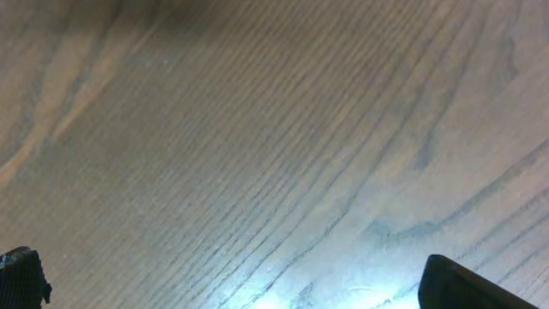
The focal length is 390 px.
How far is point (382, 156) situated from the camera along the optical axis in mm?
253

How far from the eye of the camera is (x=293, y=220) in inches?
9.93

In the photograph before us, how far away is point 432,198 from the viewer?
0.850 ft

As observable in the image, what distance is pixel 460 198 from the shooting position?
0.26 m

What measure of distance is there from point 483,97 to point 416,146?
50 mm

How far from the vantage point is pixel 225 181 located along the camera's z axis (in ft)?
0.81

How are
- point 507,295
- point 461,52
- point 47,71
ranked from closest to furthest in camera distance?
point 507,295, point 47,71, point 461,52

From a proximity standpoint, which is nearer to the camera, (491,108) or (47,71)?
(47,71)

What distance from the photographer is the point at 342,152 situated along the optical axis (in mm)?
251

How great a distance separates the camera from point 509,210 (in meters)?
0.26

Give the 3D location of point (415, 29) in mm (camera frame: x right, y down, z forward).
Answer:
(85, -76, 248)

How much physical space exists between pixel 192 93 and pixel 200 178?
0.174ft

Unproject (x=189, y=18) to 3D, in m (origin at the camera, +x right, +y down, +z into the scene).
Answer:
(-0.053, -0.084, 0.234)

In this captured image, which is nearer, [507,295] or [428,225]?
[507,295]

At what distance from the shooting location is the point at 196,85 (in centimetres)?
23.8

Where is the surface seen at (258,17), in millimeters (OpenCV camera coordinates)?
(-10, -84, 238)

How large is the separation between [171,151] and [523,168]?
8.61 inches

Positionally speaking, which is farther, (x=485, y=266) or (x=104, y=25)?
(x=485, y=266)

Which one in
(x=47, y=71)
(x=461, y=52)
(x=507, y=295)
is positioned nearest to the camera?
(x=507, y=295)

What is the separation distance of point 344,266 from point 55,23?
0.779ft

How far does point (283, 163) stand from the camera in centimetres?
24.8

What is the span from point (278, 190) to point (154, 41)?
0.396 ft

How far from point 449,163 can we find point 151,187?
0.611 ft
